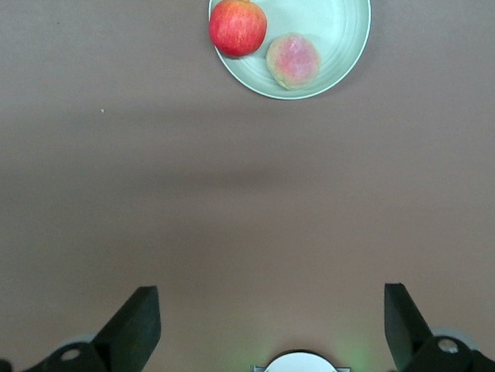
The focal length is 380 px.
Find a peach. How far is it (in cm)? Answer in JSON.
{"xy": [293, 61], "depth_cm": 51.3}
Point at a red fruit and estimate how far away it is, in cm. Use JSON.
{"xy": [237, 21], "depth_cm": 50.1}
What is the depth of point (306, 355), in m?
0.694
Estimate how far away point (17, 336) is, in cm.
71.1
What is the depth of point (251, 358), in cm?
70.5
